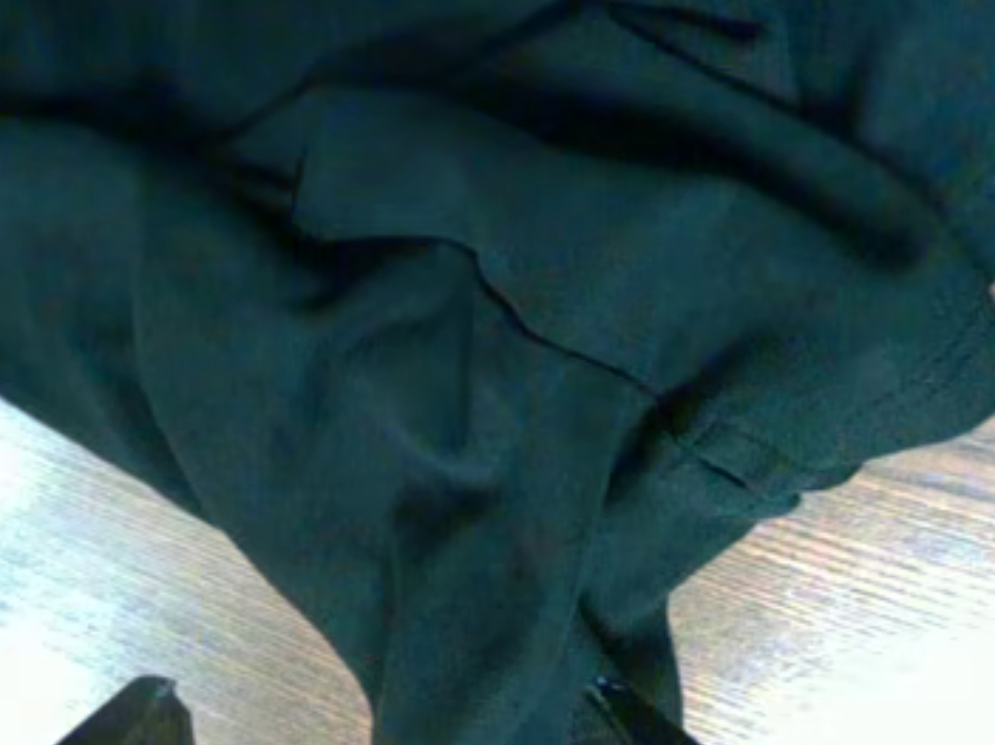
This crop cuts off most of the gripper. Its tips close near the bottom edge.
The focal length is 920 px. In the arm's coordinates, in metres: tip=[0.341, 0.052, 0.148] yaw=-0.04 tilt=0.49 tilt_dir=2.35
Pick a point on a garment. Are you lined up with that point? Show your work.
Garment: at (469, 211)
Going straight down, the gripper lands at: (565, 501)
Offset right in the picture ≈ -0.025 m
Offset up in the picture ≈ 0.064 m
Picture right, in the arm's axes = (cos(yaw), sin(yaw)) = (cos(-0.04), sin(-0.04)) = (0.999, -0.040)
Picture up, in the arm's axes = (-sin(yaw), cos(yaw)) = (0.040, 0.999)
Move = offset right × picture right + offset up × picture up = -0.025 × (0.999, -0.040) + 0.064 × (0.040, 0.999) = (-0.022, 0.065) m
New position = tip + move = (0.341, 0.052) + (-0.022, 0.065) = (0.319, 0.117) m
Length of the move = √((-0.022)² + 0.065²) = 0.069 m
Lined up (within 0.02 m)? 0.069 ≥ 0.02, so no
